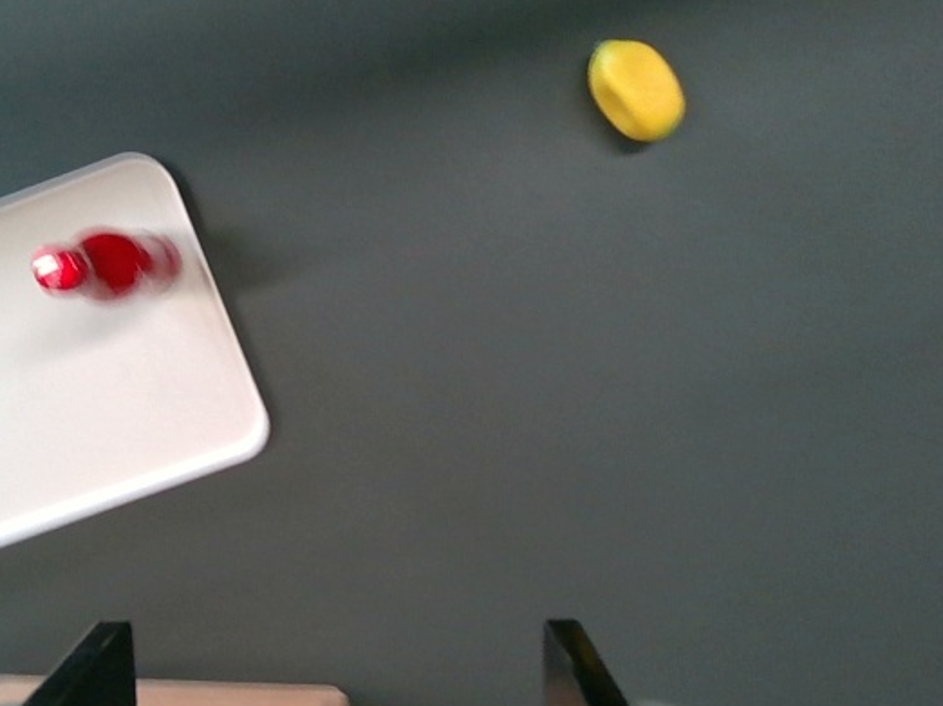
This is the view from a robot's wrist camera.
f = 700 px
Input: Should the hand be moved left or right to match up with the bottle seen at (111,264)?
Output: left
Input: By how much should the gripper move forward to bring its tips level with the bottle seen at (111,264), in cm?
Output: 31.1
Input: wrist view, how much up or down to line the jaws with the bottle seen at (111,264), in cm?
Output: up: 9.9
